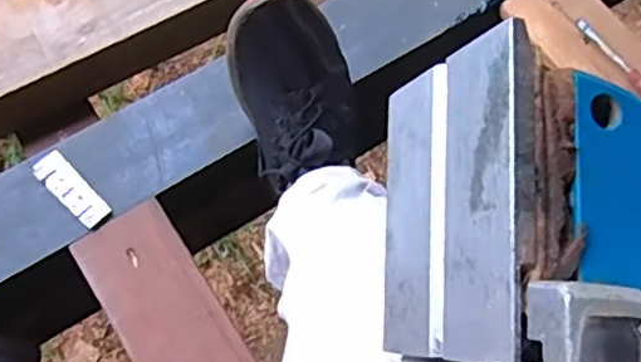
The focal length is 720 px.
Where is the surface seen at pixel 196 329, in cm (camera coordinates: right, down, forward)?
(-10.8, 13.0, 62.4)

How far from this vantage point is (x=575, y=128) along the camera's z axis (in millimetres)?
187

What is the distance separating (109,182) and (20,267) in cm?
11.0

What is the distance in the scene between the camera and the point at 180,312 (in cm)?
62.9

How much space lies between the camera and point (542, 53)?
752 millimetres

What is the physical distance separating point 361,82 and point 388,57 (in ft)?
0.21

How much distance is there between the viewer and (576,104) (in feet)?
0.62

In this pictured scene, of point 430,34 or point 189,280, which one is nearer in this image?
point 189,280

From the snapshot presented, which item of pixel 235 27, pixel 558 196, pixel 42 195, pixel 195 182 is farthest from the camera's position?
pixel 195 182

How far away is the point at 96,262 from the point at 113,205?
0.06m

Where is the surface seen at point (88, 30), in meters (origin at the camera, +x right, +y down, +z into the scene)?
(-0.261, -0.169, 0.802)

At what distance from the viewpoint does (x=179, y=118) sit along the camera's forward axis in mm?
710

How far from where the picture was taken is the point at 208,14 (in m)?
0.85

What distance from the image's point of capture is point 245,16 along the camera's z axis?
59.9 centimetres

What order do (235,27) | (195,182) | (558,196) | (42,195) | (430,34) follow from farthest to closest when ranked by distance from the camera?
(195,182)
(430,34)
(42,195)
(235,27)
(558,196)

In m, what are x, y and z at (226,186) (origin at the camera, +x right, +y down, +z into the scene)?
(-0.116, 0.007, 0.891)

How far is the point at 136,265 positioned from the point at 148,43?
0.32 m

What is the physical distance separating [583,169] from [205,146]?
1.779ft

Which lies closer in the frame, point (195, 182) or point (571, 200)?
point (571, 200)

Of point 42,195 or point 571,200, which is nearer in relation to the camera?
point 571,200

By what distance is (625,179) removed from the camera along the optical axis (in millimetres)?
190

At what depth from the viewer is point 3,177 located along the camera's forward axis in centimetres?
68.2

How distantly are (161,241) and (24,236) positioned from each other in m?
0.13
